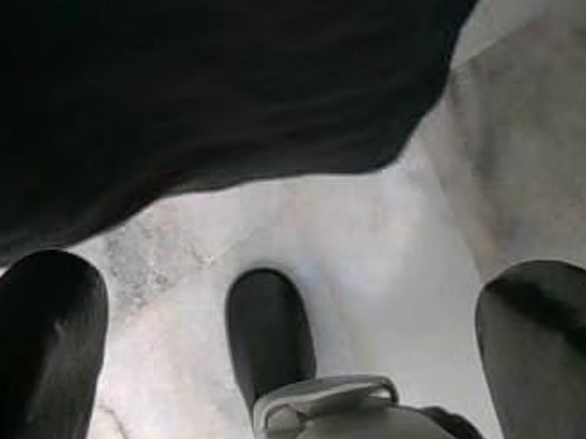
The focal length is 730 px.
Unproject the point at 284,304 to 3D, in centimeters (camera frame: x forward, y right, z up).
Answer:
(60.1, -0.7, -7.0)

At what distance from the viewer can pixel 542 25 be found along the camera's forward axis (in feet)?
2.10

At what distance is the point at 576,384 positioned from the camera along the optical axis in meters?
0.08

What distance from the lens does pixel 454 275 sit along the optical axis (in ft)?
2.07

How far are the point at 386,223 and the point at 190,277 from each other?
0.17 m

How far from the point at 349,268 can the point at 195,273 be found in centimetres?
13.1

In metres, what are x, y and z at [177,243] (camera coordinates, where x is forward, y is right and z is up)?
(0.613, -0.097, -0.020)

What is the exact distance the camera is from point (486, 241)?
0.64 meters

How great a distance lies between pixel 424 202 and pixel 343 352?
0.14 metres

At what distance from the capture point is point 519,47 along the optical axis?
638 millimetres

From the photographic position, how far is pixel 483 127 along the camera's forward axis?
63.5 cm

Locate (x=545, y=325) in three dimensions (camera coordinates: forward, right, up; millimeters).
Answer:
(87, 30, -13)

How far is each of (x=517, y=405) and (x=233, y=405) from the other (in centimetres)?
54.4

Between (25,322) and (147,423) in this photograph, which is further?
(147,423)

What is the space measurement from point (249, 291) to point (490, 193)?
0.22m

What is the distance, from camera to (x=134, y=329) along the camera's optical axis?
24.05 inches

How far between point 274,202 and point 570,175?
10.08 inches

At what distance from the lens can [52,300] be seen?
8.6 cm

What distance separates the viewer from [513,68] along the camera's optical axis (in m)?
0.64
